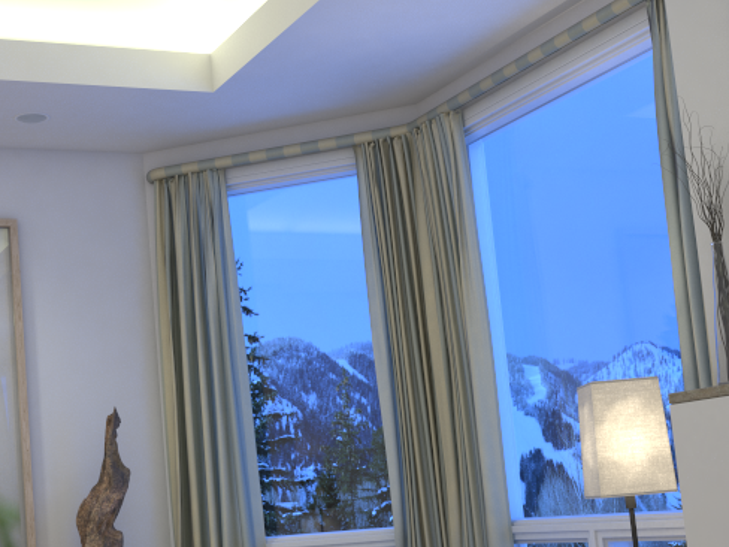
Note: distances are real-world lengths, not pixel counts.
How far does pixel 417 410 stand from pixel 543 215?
96 centimetres

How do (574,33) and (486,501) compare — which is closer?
(574,33)

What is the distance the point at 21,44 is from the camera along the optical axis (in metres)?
4.66

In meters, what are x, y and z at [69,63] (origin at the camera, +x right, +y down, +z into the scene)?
(-1.06, -0.76, 4.73)

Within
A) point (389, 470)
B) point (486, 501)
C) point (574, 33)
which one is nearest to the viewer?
point (574, 33)

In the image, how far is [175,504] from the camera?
213 inches

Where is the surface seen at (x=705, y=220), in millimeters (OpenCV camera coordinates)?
(856, -132, 3397)

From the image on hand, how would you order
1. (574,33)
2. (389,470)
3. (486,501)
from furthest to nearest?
(389,470), (486,501), (574,33)

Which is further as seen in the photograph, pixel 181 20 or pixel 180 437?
pixel 180 437

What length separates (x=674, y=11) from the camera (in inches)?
138

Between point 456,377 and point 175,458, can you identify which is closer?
point 456,377

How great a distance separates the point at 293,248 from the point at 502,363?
1072 millimetres

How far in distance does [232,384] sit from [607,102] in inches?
75.0

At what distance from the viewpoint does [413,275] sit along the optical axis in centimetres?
529

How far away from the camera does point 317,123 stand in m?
5.51

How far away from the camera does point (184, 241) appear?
5517 mm

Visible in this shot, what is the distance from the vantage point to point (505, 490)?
483 centimetres

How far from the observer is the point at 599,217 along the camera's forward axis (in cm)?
450

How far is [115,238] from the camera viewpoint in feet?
18.3

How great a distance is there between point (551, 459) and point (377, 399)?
887mm

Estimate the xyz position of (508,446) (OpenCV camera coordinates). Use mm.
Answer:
(537, 646, 4965)

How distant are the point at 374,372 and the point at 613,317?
1245 mm

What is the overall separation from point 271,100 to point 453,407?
1380 mm
